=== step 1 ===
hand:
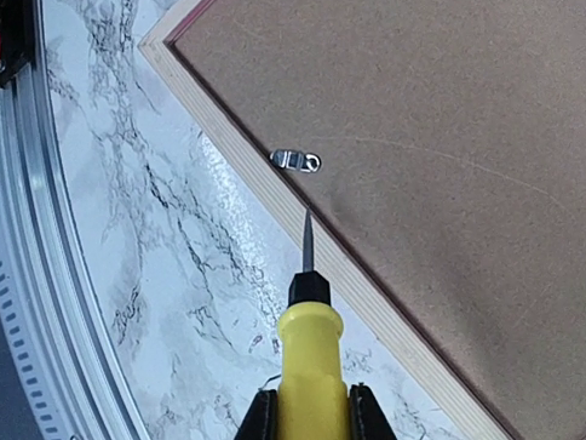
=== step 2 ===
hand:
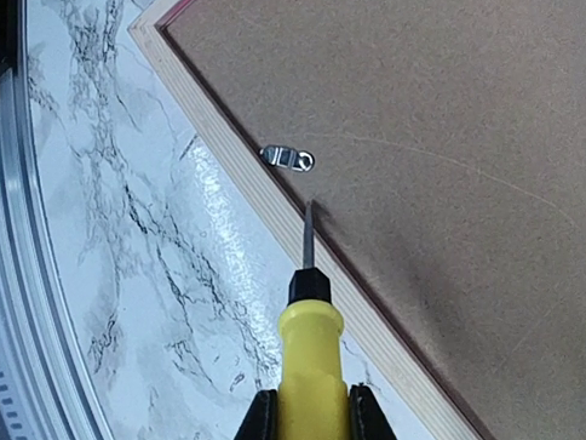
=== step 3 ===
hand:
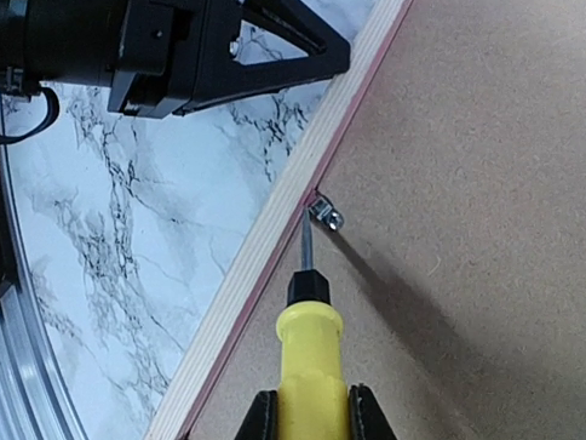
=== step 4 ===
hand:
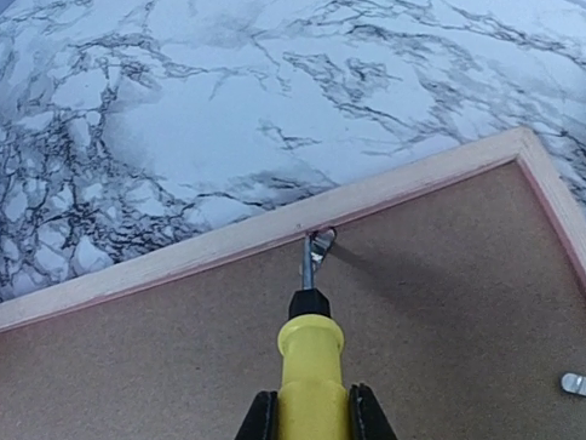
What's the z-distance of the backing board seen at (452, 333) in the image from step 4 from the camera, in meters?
approx. 0.156 m
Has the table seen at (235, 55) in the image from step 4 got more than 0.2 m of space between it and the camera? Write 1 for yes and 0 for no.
1
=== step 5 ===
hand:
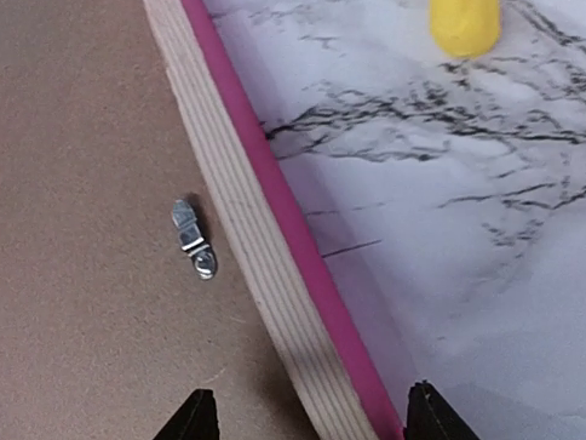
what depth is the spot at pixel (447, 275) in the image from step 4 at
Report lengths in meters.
approx. 0.165 m
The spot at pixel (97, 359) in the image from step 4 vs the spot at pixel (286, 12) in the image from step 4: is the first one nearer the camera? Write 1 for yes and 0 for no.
1
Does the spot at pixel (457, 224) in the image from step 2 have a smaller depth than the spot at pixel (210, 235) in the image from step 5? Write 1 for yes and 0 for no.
0
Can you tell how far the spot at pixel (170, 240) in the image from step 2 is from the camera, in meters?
approx. 0.208 m
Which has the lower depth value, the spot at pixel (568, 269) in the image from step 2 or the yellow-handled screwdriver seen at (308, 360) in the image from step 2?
the yellow-handled screwdriver seen at (308, 360) in the image from step 2
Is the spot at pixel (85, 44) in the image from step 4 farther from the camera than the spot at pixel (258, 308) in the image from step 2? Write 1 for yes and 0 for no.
1
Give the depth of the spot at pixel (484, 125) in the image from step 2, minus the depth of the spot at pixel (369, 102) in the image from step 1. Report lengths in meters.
-0.029 m
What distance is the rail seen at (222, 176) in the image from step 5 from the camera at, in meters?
approx. 0.110 m
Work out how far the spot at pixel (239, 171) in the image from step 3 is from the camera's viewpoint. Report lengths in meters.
approx. 0.209 m
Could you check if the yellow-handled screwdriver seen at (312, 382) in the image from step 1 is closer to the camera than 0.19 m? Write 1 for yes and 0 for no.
1
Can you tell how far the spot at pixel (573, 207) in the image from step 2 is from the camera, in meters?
approx. 0.144 m
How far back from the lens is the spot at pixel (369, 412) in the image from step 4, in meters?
approx. 0.075 m
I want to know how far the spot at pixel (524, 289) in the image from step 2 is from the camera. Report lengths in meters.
approx. 0.149 m
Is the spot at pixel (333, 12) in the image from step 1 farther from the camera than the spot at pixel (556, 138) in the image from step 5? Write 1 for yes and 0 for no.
1
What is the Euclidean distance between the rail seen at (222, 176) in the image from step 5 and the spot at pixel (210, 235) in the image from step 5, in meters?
approx. 0.024 m
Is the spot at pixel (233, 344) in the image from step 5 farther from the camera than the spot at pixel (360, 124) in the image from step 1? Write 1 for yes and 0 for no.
0
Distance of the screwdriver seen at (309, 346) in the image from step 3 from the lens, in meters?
approx. 0.100 m
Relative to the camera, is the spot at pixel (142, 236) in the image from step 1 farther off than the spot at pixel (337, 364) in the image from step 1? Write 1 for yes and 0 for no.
1
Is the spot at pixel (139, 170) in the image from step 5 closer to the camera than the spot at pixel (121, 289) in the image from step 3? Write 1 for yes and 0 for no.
1
